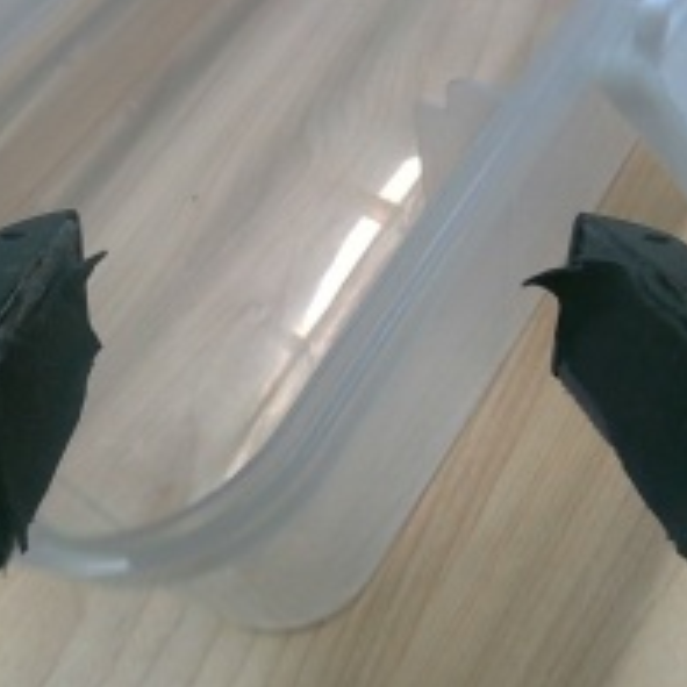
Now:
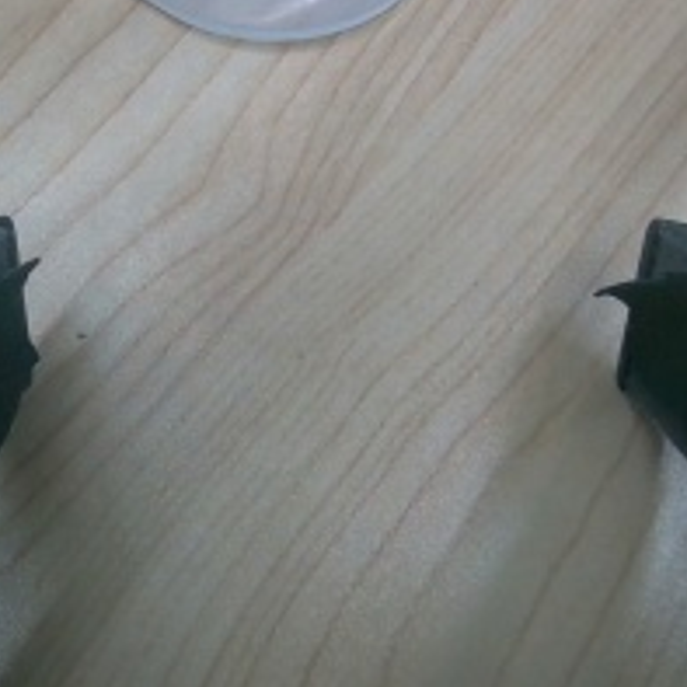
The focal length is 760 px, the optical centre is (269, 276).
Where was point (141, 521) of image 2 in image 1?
out of view
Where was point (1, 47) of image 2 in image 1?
[108, 644]
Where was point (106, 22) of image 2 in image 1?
[172, 616]
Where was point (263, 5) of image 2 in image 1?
[273, 592]
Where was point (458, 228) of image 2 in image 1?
out of view
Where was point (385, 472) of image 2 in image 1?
out of view
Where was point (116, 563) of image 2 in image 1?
out of view
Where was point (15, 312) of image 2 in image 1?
on the gripper
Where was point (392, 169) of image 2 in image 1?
out of view
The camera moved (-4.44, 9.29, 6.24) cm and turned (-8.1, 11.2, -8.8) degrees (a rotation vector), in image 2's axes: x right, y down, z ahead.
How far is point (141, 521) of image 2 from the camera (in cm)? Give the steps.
Same point in image 1: out of view, so can't triangulate
Estimated depth ≈ 9.4 cm
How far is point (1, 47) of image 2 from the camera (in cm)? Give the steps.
Same point in image 1: (108, 644)
Lens distortion: small
Without the rotation = (108, 644) rotated by (8.1, -11.2, 8.8) degrees = (-90, 499)
Disparity in y = 499 − 47 = 452 px
Pixels from centre = 499 − 276 = 223 px
Depth = (focal length × move down − pixels from centre × move ahead) ÷ disparity = (760 × 9.29 − 223 × 6.24) ÷ 452 = (7060.4 − 1391.52) ÷ 452 = 5668.88 ÷ 452 = 12.5 cm
